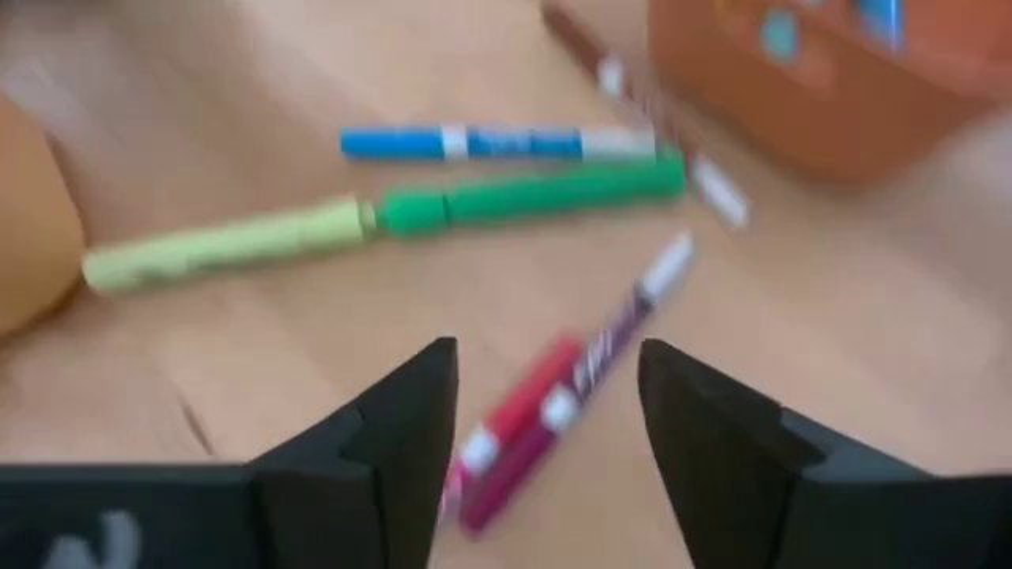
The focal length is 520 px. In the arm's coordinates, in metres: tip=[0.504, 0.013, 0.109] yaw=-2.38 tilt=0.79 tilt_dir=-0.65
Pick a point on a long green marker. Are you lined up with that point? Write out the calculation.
Long green marker: pixel (530, 195)
Going straight down, the gripper lands at: (570, 434)
Offset right in the image ≈ -0.012 m
Offset up in the image ≈ 0.093 m
Image right, in the arm's axes = (cos(yaw), sin(yaw)) = (cos(-2.38), sin(-2.38)) = (-0.724, -0.690)
Image up, in the arm's axes = (-sin(yaw), cos(yaw)) = (0.690, -0.724)
Move = offset right * image right + offset up * image up = -0.012 * (-0.724, -0.690) + 0.093 * (0.690, -0.724) = (0.073, -0.059) m
Target = tip + move = (0.504, 0.013) + (0.073, -0.059) = (0.577, -0.046) m
Length of the move = sqrt(0.073^2 + (-0.059)^2) = 0.094 m
Lined up (within 0.02 m)? 0.094 >= 0.02, so no
